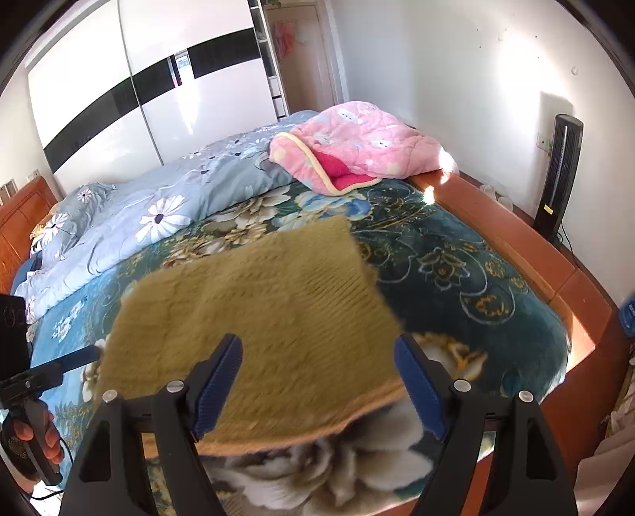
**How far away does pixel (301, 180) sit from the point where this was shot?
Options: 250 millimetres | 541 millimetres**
541 millimetres

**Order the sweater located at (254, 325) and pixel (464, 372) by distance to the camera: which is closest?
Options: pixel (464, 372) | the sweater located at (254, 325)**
the sweater located at (254, 325)

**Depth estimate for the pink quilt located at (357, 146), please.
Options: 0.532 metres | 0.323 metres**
0.532 metres

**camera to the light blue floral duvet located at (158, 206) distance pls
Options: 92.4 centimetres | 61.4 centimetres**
61.4 centimetres

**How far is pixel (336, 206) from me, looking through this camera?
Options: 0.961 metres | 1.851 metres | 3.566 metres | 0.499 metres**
0.499 metres

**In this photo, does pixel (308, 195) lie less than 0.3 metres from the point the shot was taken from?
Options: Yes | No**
No

